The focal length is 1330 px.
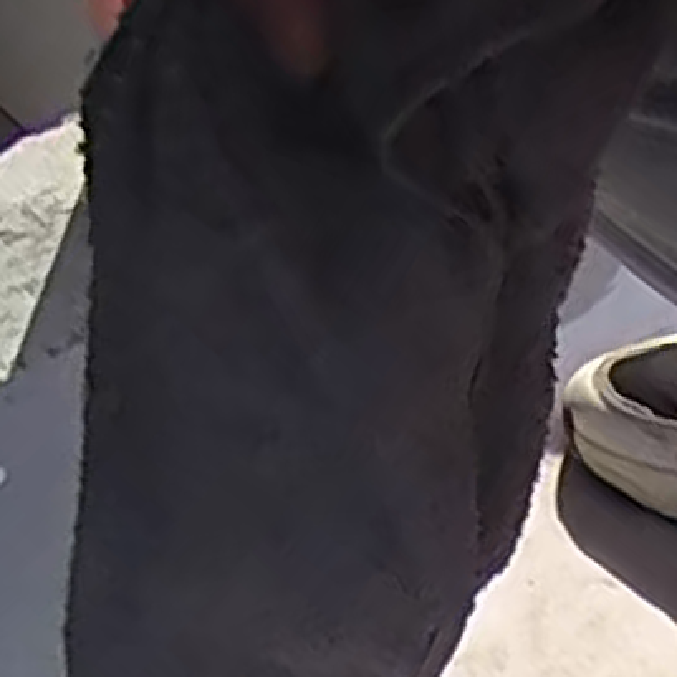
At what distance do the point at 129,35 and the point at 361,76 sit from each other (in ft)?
0.18

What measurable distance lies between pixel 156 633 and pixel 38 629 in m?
0.28

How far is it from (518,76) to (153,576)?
0.14 metres

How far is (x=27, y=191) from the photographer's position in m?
0.83

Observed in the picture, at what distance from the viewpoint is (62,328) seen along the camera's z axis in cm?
73.8

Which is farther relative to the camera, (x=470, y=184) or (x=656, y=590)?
(x=656, y=590)

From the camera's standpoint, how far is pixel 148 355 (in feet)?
0.92

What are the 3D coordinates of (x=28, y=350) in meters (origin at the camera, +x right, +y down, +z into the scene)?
(-0.167, 0.007, 0.736)

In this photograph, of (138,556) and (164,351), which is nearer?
(164,351)

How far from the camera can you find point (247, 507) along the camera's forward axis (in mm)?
295

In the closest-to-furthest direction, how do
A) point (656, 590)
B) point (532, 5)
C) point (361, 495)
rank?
1. point (532, 5)
2. point (361, 495)
3. point (656, 590)

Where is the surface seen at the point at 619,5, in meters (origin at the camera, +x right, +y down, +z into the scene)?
(0.057, -0.067, 0.270)

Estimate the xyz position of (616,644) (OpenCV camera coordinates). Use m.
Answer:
(0.125, 0.138, 0.585)

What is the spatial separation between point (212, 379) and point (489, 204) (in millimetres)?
67

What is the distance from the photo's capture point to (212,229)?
0.853 ft

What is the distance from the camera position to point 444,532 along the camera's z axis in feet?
0.98

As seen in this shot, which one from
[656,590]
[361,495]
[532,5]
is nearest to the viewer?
[532,5]

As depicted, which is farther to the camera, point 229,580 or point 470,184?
point 229,580

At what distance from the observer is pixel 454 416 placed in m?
0.29

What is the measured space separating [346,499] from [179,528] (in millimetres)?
41

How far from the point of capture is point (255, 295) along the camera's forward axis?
0.865 feet

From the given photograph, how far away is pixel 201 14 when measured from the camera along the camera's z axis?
10.63 inches
